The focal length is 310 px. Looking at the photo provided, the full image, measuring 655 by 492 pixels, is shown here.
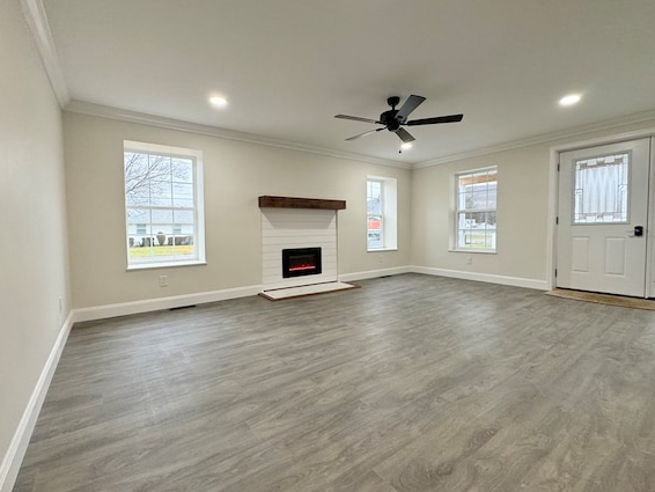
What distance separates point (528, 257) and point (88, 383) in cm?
598

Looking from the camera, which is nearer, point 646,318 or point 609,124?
point 646,318

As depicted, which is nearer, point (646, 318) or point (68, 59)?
point (68, 59)

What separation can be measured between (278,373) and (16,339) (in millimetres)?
1505

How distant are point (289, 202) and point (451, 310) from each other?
288cm

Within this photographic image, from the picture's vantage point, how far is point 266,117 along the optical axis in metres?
4.00

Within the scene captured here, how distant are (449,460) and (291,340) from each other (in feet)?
5.75

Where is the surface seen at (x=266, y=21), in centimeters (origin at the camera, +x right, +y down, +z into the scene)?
(-43, -158, 216)

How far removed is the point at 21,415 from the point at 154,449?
0.69 meters

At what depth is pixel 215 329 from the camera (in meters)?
3.26

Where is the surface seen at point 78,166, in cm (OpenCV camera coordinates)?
(-286, -91, 344)

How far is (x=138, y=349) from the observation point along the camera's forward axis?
2.72m

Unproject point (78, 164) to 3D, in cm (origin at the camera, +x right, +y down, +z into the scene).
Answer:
(-286, -92, 344)

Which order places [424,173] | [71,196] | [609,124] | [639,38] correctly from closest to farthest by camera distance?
1. [639,38]
2. [71,196]
3. [609,124]
4. [424,173]

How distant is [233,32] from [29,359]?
250 centimetres

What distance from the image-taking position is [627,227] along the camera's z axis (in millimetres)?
4406

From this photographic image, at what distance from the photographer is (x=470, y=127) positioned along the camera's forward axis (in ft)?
15.0

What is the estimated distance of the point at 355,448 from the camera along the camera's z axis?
59.6 inches

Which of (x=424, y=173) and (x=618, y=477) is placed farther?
(x=424, y=173)

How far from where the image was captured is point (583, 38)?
243 cm

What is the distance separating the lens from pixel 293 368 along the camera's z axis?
7.75 ft

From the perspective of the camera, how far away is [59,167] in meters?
3.04

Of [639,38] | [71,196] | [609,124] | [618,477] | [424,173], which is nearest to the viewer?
[618,477]
